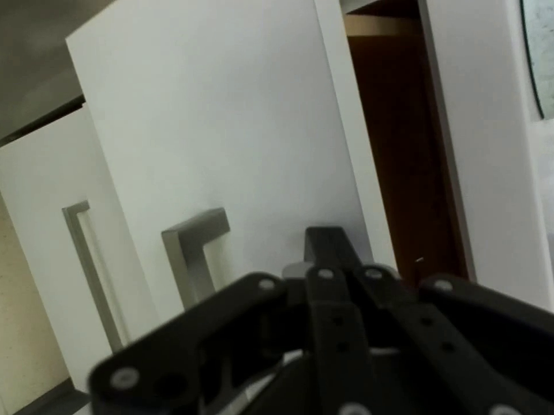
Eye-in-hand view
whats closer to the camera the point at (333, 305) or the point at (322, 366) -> the point at (322, 366)
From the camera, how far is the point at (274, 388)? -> 86 millimetres
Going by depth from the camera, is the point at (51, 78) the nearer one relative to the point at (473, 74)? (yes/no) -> no
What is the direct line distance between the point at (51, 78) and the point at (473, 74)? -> 517 millimetres
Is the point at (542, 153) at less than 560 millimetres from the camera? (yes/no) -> yes
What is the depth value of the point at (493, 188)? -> 259 millimetres
